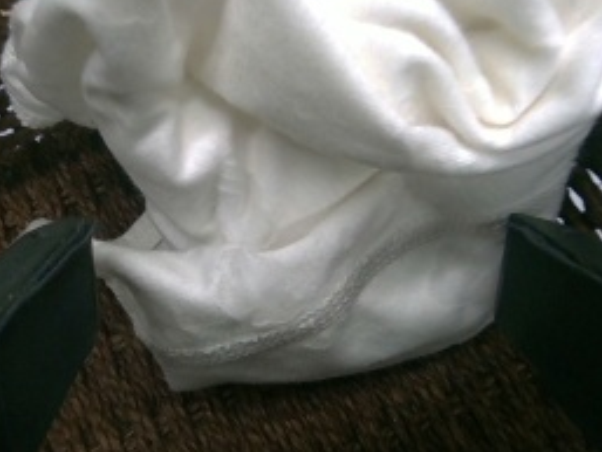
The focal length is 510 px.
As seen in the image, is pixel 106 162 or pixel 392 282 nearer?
pixel 392 282

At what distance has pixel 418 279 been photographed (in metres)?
0.11

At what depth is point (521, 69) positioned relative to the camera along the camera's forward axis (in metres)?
0.07

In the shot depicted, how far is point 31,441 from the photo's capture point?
67 millimetres

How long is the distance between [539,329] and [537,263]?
1.1 centimetres

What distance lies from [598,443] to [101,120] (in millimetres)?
92

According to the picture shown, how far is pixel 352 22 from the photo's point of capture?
75mm

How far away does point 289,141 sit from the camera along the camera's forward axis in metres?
0.09

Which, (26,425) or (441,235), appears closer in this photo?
(26,425)

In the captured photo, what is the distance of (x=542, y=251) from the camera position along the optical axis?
8.4 centimetres

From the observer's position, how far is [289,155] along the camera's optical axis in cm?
9.2

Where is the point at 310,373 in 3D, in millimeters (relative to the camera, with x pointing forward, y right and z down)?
(121, 2, 34)

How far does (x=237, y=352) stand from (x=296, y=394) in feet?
0.16

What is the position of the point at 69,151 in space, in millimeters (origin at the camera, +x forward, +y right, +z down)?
(173, -83, -27)

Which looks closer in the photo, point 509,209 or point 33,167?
point 509,209

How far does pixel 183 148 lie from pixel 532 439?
120 millimetres

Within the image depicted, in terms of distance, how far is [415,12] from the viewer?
74mm

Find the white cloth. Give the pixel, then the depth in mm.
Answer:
(331, 144), 81 mm
